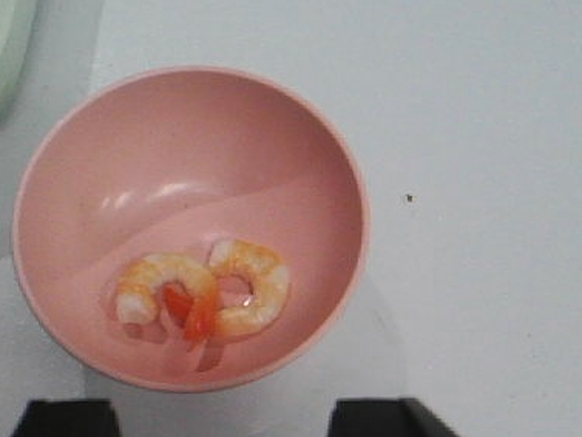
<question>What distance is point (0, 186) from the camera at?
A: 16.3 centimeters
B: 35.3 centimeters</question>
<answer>B: 35.3 centimeters</answer>
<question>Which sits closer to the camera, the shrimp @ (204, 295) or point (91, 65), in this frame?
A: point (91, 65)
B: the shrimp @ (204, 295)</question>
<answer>B: the shrimp @ (204, 295)</answer>
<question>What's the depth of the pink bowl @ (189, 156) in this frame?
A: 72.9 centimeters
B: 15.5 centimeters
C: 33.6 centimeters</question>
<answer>C: 33.6 centimeters</answer>
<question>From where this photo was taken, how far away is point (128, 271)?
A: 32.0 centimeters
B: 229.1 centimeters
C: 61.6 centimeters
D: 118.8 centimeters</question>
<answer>A: 32.0 centimeters</answer>
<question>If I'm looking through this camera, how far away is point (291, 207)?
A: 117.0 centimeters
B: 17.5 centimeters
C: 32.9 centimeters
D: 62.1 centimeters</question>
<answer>C: 32.9 centimeters</answer>
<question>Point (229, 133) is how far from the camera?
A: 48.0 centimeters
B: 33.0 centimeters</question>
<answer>B: 33.0 centimeters</answer>
